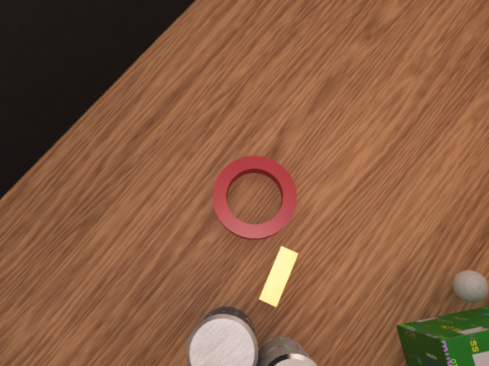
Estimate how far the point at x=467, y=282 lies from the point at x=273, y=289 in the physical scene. roughly 240 millimeters
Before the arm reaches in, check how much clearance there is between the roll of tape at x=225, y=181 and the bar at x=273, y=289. roughly 18 millimeters
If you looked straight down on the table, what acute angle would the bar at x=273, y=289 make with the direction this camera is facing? roughly 23 degrees
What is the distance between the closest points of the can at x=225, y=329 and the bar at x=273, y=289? roughly 26 millimeters
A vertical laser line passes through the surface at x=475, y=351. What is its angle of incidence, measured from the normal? roughly 0 degrees
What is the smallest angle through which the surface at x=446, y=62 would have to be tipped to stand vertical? roughly 90 degrees
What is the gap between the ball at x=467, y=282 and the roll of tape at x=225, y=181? roughly 222 millimeters
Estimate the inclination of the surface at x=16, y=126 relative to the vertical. roughly 0 degrees
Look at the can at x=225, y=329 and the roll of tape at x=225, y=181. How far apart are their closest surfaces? roughly 90 millimeters
